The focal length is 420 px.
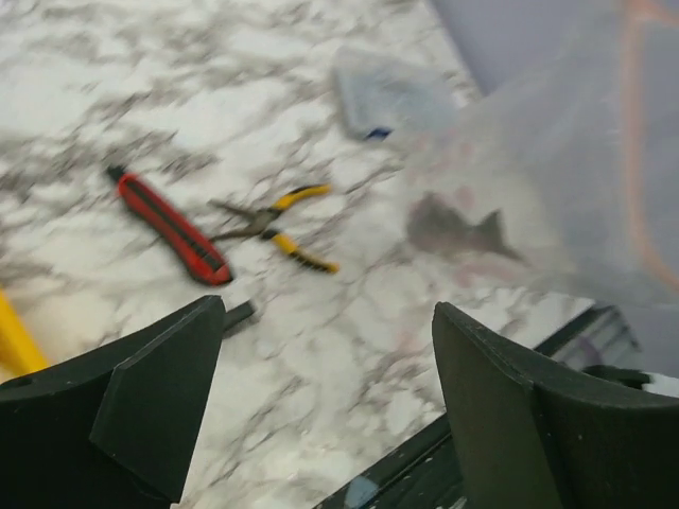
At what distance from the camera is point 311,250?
49.4 centimetres

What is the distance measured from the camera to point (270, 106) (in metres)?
0.54

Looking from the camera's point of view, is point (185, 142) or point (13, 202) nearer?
point (13, 202)

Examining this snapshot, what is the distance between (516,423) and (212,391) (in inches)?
14.13

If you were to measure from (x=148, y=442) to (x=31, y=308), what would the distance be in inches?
13.05

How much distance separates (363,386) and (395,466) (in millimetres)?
91

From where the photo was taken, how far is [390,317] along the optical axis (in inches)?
20.23

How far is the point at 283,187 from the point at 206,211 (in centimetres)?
10.2

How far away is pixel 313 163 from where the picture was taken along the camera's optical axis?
21.32 inches

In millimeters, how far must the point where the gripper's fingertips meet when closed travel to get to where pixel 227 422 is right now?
288

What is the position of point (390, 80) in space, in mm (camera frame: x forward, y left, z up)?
(628, -74, 273)

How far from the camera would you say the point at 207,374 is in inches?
5.28

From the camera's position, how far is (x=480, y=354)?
0.320 ft

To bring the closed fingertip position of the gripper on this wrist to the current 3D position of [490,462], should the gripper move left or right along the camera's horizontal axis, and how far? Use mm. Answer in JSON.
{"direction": "right", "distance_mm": 39}

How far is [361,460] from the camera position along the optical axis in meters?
0.43

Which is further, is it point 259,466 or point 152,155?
point 152,155

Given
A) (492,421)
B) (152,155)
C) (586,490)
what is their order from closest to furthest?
(586,490) < (492,421) < (152,155)

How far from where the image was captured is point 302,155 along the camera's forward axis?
0.54m

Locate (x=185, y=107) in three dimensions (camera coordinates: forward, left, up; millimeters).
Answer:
(481, 183, 177)

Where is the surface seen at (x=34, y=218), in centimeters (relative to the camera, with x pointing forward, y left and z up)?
(36.8, 27.6, 3.6)

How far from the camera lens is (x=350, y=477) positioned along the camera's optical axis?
42.0 centimetres

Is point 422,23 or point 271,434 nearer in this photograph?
point 271,434

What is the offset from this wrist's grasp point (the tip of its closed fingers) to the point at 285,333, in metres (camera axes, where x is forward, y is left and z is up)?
(0.293, 0.054, -0.060)

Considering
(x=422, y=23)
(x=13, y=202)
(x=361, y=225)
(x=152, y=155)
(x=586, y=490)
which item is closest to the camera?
(x=586, y=490)

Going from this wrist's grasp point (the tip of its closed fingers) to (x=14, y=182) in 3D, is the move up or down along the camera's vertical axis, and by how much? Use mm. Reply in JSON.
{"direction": "up", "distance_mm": 88}

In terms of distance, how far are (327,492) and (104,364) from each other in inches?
15.02
